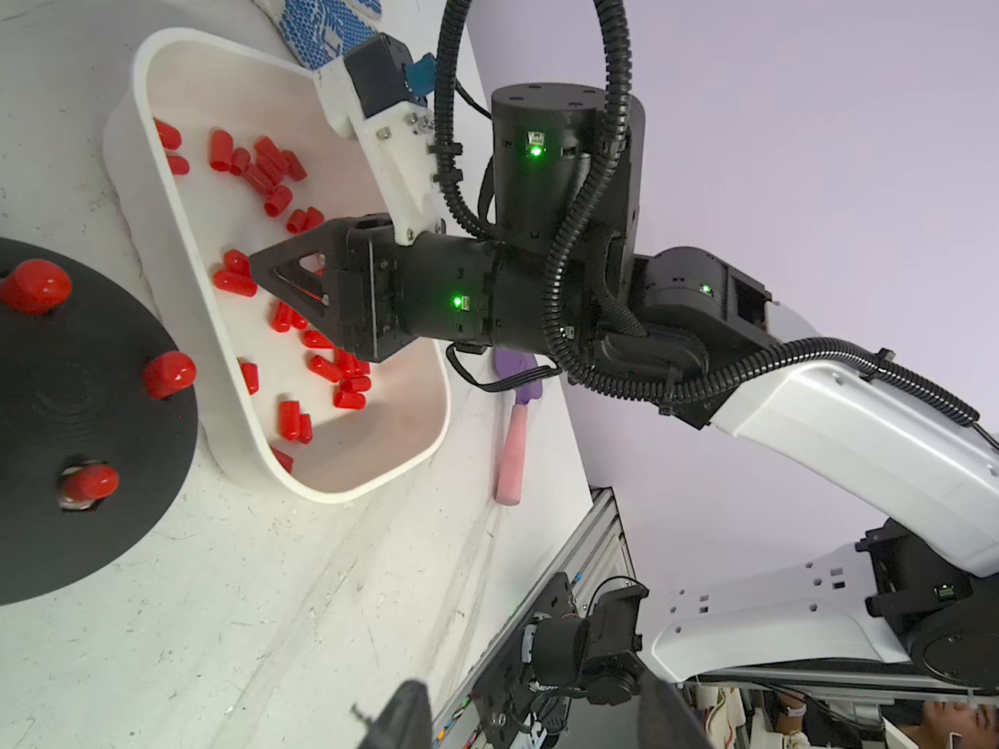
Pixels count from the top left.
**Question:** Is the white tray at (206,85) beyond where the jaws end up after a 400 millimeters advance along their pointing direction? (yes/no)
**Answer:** no

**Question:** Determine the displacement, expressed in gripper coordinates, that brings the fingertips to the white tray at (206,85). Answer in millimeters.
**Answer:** left by 197 millimeters, up by 115 millimeters, forward by 289 millimeters

